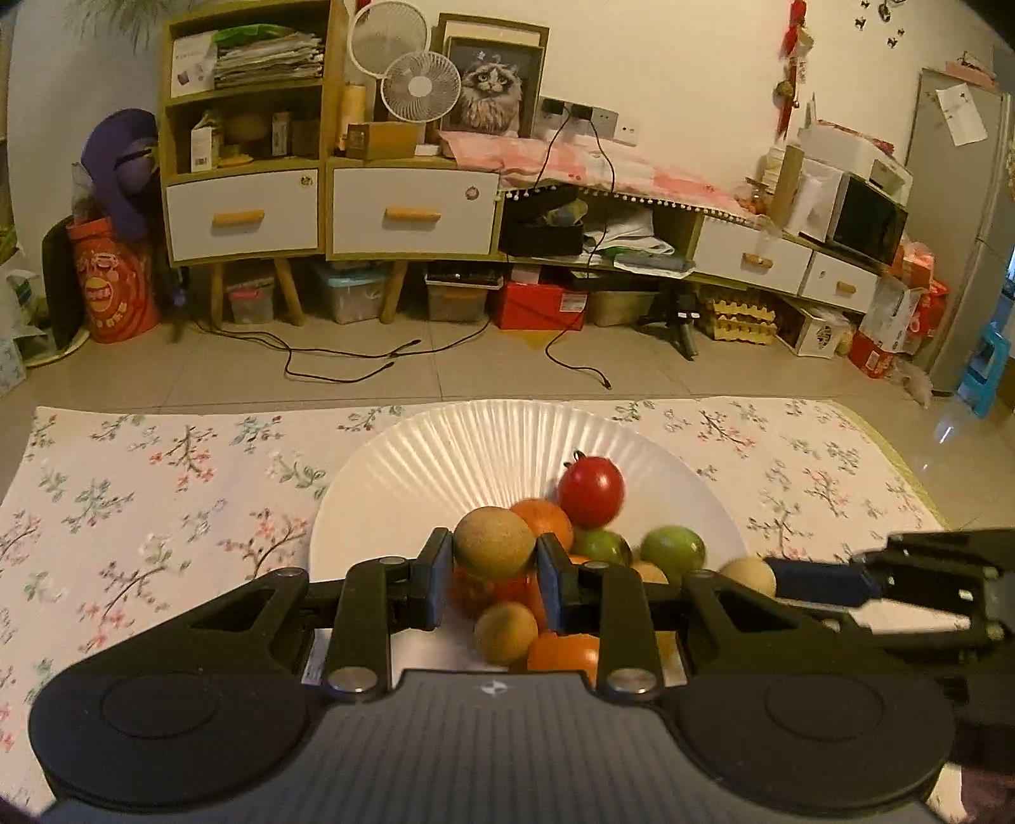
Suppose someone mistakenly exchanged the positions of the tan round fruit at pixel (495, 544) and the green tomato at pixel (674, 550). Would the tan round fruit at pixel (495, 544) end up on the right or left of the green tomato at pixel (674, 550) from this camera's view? Right.
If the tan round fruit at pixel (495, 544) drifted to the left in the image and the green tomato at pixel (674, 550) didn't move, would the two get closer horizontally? No.
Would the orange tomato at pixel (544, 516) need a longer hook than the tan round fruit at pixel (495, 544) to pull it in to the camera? Yes.
